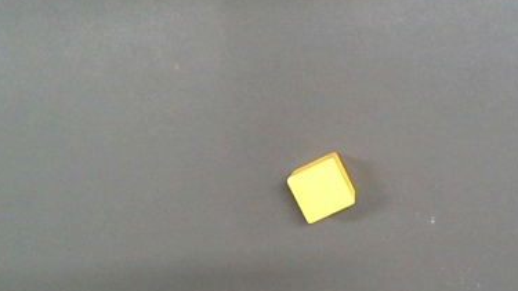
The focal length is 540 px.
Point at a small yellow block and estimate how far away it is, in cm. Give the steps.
Location: (322, 188)
Edge pixels: (295, 201), (349, 176)
Apparent size = √((349 - 295)² + (201 - 176)²) = 60 px
True size ≈ 5.7 cm
Distance = focal length × true size / apparent size = 540 × 5.7 / 60 = 51.3 cm
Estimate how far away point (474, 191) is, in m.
0.56
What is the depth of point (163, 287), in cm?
59.9
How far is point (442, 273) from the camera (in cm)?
57.5
